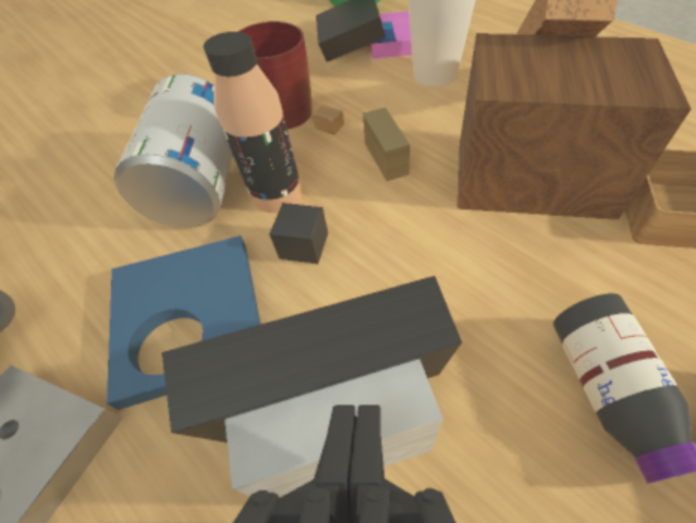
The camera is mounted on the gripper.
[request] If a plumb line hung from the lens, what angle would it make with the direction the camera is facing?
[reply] 38 degrees
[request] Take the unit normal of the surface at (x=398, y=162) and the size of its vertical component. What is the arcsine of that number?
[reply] 0 degrees
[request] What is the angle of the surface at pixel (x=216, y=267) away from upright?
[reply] 90 degrees
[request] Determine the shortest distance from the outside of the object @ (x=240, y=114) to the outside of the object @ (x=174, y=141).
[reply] 1.1 centimetres
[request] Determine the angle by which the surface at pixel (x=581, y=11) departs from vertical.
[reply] 42 degrees
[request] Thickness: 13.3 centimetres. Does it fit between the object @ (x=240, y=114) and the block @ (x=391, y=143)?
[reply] No
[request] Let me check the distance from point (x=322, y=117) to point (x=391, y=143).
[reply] 9.2 centimetres
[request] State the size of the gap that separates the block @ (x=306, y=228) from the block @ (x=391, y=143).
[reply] 7.8 centimetres
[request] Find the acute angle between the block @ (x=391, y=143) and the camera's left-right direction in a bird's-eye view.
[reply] 72 degrees
